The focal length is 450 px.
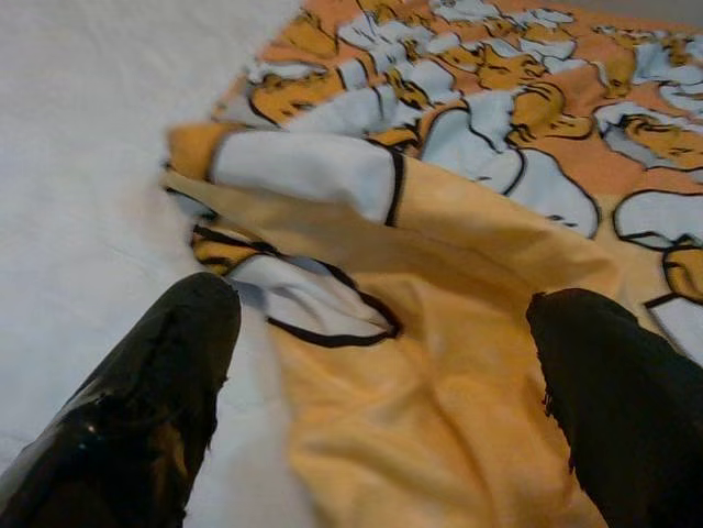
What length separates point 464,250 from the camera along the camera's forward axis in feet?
0.671

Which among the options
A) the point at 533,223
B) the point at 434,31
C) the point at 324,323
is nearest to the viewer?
the point at 533,223

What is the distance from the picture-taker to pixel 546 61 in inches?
27.05

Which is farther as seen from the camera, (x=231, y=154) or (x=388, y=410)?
(x=231, y=154)

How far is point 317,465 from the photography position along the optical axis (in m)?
0.185

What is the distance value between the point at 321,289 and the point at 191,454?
0.586 ft

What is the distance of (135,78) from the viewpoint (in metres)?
0.487

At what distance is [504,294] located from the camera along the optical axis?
0.679ft

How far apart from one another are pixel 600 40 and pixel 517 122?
51.7 centimetres

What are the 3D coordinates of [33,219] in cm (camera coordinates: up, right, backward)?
(3.0, -21.9, -31.2)

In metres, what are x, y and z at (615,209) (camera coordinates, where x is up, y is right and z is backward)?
(0.046, 0.232, -0.386)

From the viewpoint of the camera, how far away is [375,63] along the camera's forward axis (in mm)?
544

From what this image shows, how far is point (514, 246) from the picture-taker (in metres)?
0.186

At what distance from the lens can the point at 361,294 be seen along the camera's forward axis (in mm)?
244

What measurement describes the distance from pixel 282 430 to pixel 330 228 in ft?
0.349

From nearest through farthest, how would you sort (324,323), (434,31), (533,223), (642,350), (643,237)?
(642,350) < (533,223) < (324,323) < (643,237) < (434,31)

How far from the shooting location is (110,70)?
0.494 m

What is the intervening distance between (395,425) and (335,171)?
4.78 inches

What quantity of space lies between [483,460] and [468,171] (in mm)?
272

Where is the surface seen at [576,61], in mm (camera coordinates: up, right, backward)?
(321, 363, -709)

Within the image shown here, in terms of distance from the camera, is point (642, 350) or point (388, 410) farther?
point (388, 410)

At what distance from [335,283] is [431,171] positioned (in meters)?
0.083
